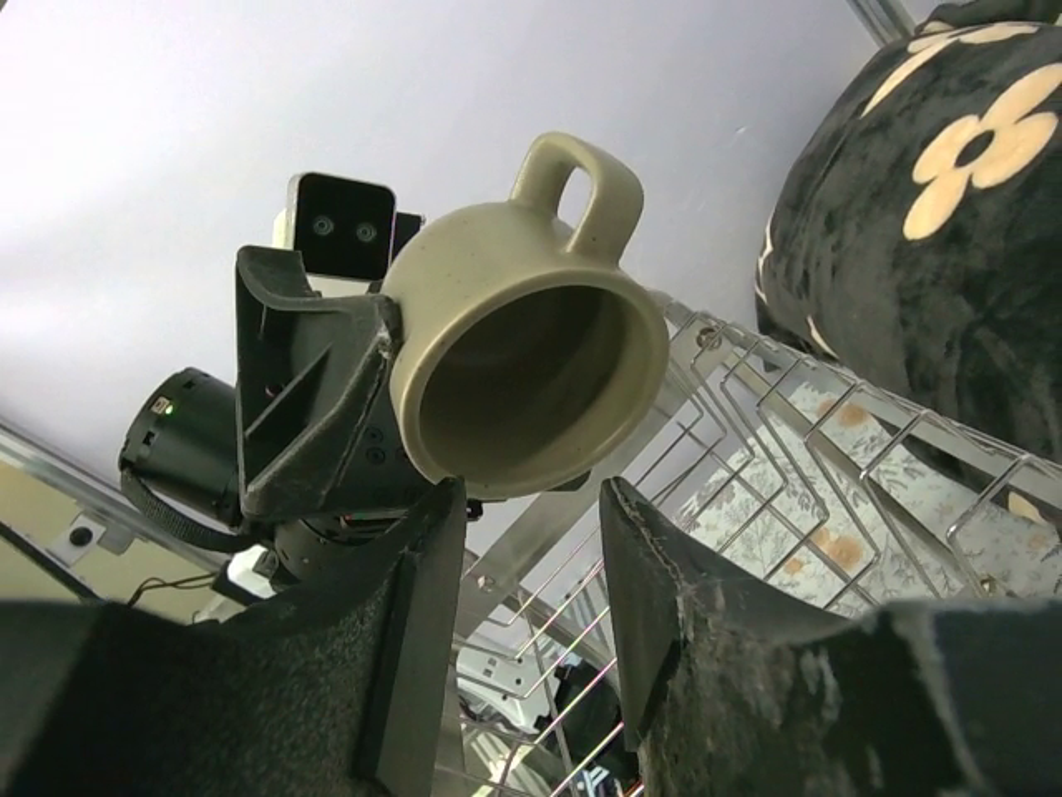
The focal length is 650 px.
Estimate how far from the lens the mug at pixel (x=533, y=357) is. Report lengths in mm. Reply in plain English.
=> 191 millimetres.
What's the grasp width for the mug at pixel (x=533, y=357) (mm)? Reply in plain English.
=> I'd put it at 53 millimetres.
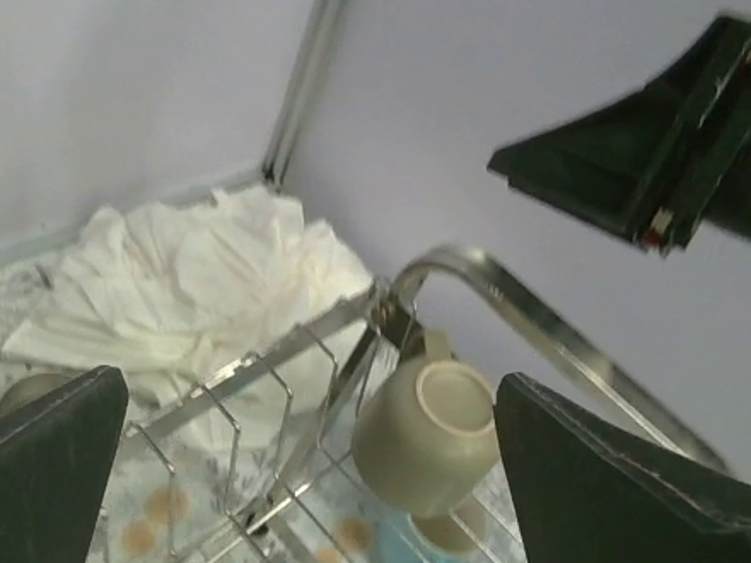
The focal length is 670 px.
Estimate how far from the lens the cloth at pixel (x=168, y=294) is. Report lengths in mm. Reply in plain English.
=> 701 millimetres.
